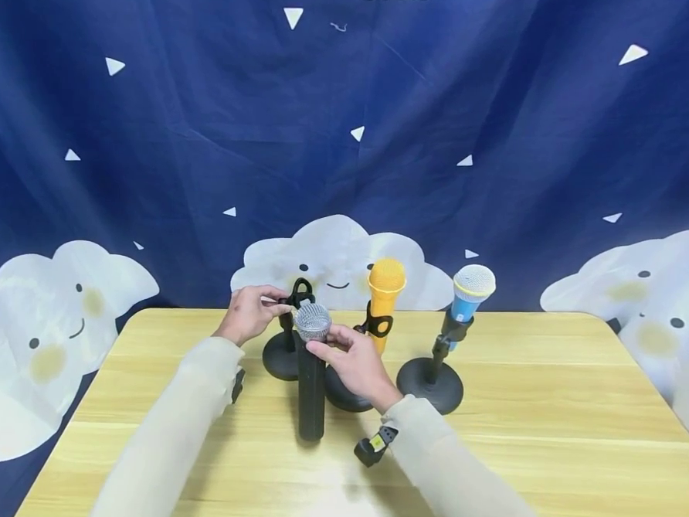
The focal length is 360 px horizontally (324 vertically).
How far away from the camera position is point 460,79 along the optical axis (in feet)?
1.49

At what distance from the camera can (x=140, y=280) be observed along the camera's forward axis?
0.80 m

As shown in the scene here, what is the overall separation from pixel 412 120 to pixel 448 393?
48.8 cm

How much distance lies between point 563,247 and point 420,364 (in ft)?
1.12

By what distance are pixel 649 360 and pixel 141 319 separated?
0.97 meters

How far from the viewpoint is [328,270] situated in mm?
714

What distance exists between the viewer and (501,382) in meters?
0.66

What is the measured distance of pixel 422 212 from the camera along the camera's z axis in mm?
626

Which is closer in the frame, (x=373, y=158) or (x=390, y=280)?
(x=390, y=280)

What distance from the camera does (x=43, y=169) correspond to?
53.5 cm

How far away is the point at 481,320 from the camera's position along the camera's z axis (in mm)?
783

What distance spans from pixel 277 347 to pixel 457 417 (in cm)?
33.7

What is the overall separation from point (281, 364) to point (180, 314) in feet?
0.92

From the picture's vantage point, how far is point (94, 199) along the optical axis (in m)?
0.60

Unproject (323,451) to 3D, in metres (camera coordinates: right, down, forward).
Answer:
(-0.034, 0.338, 0.572)

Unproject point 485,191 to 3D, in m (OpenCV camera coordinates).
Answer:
(0.222, -0.119, 0.599)

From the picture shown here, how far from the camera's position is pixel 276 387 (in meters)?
0.64

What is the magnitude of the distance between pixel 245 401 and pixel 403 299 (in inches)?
15.18

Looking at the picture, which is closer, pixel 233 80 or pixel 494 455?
pixel 233 80

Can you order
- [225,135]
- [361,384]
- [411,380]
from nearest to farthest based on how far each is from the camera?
[361,384]
[225,135]
[411,380]

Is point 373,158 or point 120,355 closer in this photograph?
point 373,158

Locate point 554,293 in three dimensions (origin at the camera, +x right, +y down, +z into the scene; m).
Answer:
(0.415, 0.078, 0.763)

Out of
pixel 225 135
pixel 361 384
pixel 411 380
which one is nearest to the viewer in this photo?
pixel 361 384
